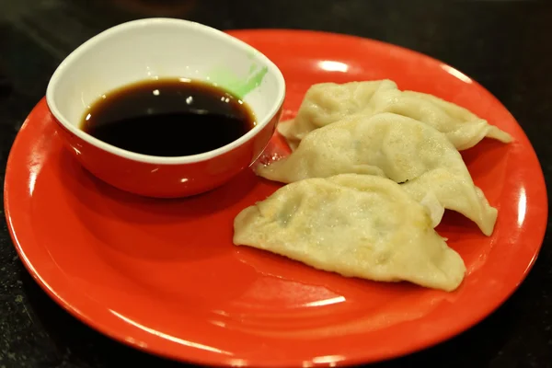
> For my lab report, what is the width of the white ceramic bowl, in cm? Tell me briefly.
Best guess: 8.9 cm.
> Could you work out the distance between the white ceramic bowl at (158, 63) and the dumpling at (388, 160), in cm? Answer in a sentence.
My estimate is 10.2 cm.
